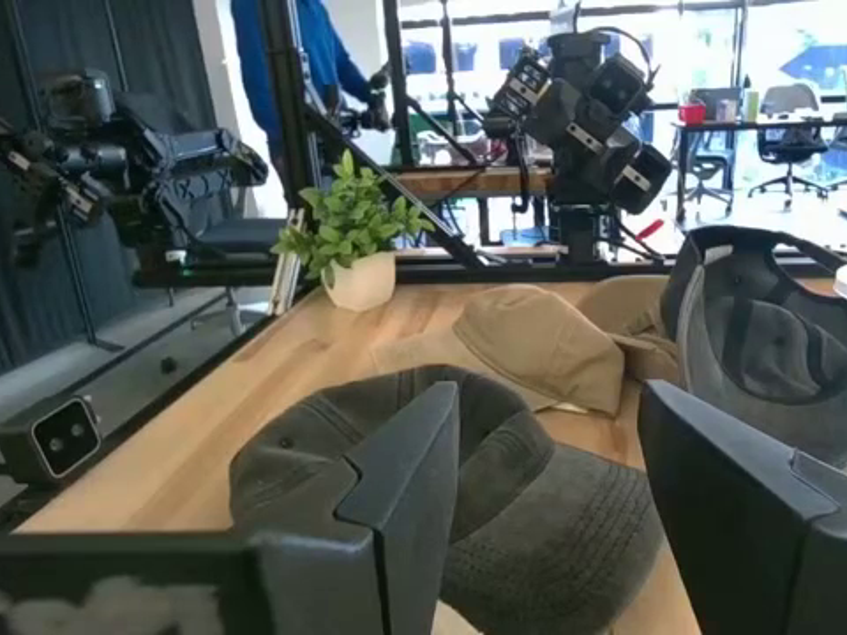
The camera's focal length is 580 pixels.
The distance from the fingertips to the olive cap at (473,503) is twenty-one centimetres.
